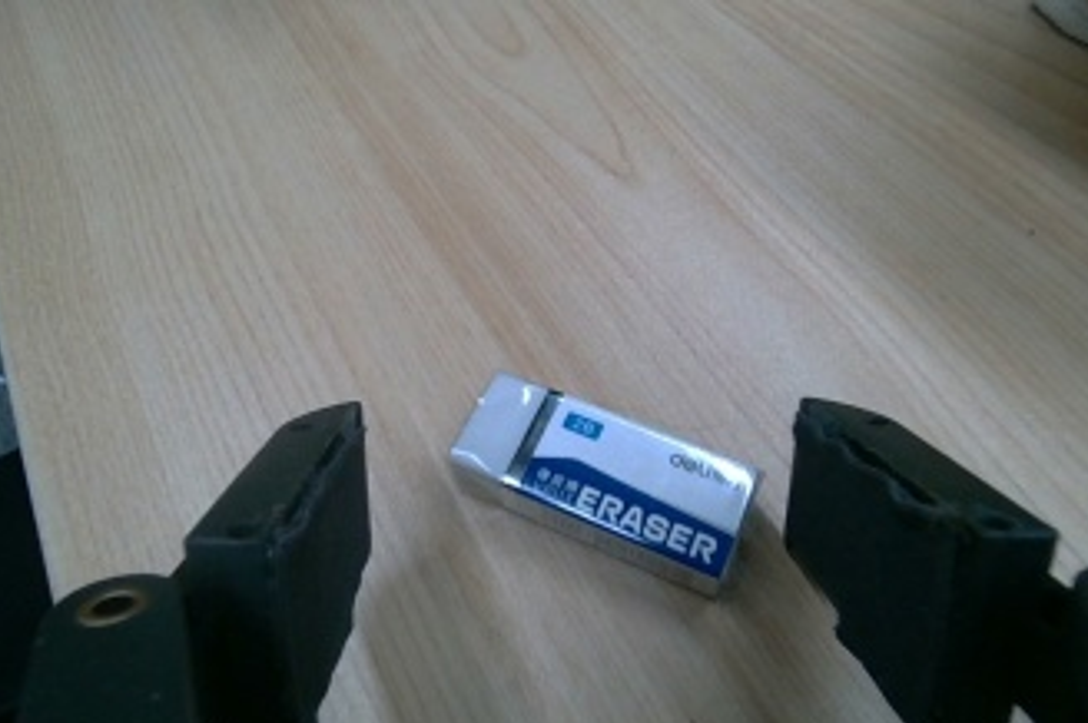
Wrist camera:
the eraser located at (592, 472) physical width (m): 0.019
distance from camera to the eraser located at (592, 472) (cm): 10.3
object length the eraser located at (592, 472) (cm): 4.1
